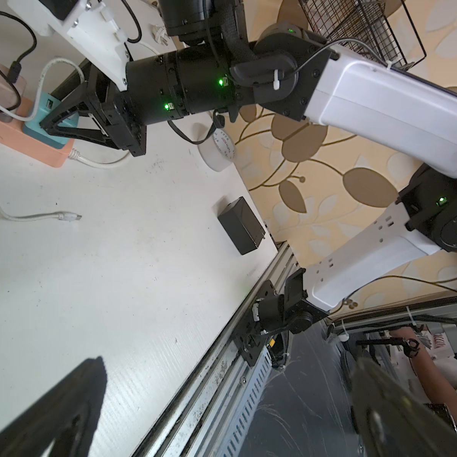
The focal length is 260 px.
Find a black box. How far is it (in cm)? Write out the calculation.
Location: (243, 227)
Endpoints: (229, 204), (257, 248)
Size in the image = sqrt((257 - 229)**2 + (248 - 204)**2) = 52 px
True size ~ 10.6 cm
Depth = focal length * true size / size in the image = 260 * 10.6 / 52 = 53.0 cm
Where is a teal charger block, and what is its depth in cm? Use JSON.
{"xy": [48, 102], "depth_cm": 28.3}
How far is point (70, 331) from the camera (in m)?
0.27
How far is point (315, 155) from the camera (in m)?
0.69
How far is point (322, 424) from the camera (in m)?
0.58
